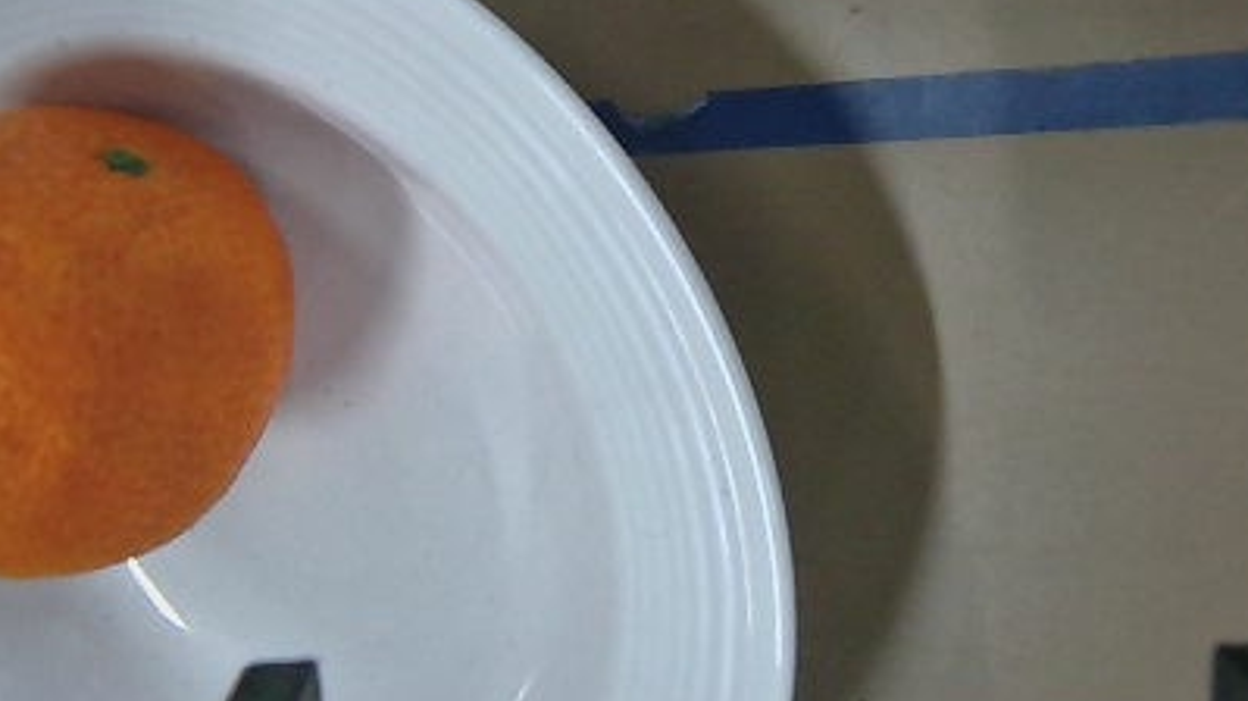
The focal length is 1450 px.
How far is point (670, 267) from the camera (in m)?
0.204
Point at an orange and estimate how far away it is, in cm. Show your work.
Location: (70, 298)
Opposite edges: (64, 107), (64, 571)
Apparent size = 571 − 107 = 464 px
Real size ≈ 7.3 cm
Distance from the camera = focal length × real size ÷ apparent size = 1450 × 7.3 ÷ 464 = 22.8 cm
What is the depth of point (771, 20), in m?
0.224
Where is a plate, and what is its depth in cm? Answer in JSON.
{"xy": [508, 511], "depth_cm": 25.5}
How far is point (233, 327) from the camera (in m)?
0.227
